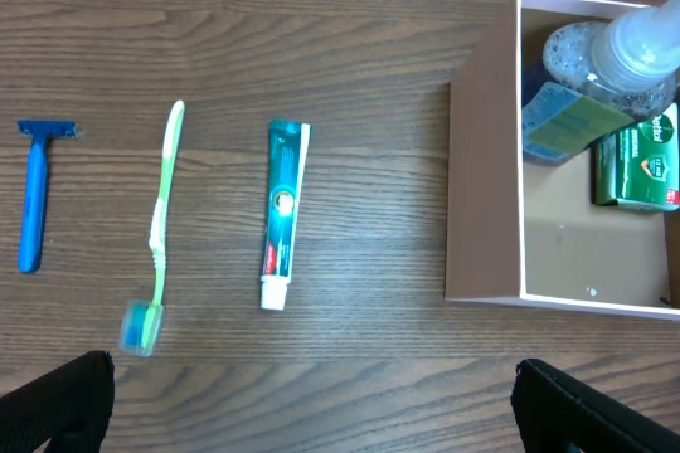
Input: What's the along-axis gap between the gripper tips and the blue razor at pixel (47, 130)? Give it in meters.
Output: Still 0.230 m.
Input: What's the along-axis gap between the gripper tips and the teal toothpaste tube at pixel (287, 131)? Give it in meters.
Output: Still 0.247 m.
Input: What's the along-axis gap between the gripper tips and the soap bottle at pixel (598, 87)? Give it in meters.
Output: Still 0.176 m.
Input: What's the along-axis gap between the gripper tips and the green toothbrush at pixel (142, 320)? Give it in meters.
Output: Still 0.149 m.
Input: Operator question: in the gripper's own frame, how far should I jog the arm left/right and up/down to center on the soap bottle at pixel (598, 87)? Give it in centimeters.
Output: To line the gripper up with the soap bottle at pixel (598, 87) in its own frame, it should move 16.4 cm right and 4.2 cm up.
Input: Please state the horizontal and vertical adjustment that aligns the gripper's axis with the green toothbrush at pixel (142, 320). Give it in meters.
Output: It's 0.117 m left and 0.106 m down in the gripper's frame.
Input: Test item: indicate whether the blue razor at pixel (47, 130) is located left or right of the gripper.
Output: The blue razor at pixel (47, 130)? left.
